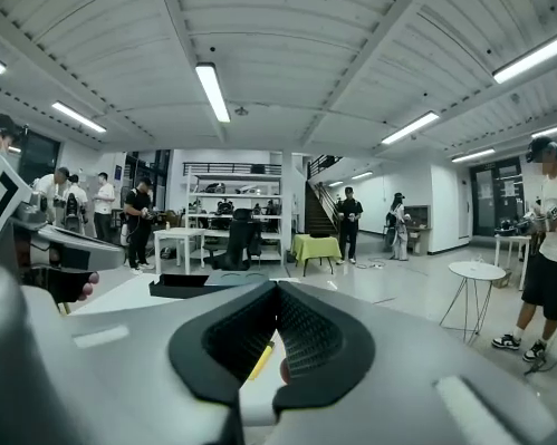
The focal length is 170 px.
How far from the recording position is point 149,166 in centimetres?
450.9

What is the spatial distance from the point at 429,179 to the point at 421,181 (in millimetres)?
247

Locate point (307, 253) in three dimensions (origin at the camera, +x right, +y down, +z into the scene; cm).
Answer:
(47.9, 52.3, 277.3)

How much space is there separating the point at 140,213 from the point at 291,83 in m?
3.101

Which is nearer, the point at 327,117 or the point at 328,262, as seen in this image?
the point at 327,117

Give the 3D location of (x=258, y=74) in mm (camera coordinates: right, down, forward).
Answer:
(-270, -1903, 1677)

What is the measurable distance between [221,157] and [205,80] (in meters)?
3.571

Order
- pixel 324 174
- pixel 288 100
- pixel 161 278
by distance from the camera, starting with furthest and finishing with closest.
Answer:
pixel 324 174
pixel 288 100
pixel 161 278

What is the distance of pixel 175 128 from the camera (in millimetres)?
3072

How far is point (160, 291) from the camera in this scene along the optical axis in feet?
1.809

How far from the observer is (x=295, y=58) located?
139.9cm

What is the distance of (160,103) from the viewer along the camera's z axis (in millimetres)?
2067

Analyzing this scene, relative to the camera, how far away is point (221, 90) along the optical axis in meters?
1.592

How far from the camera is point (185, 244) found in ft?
7.628

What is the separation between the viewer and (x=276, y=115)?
271.9 centimetres

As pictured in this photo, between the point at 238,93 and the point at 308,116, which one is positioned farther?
the point at 308,116

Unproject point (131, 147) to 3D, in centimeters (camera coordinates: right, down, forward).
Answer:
(-385.9, -182.4, 327.3)

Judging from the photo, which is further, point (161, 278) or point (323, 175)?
point (323, 175)

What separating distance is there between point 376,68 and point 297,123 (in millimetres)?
1836

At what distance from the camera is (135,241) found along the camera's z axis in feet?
8.052

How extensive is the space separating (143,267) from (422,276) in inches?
195.43

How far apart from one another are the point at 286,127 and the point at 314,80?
146.0cm

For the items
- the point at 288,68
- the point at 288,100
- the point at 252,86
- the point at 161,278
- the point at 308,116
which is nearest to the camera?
the point at 161,278
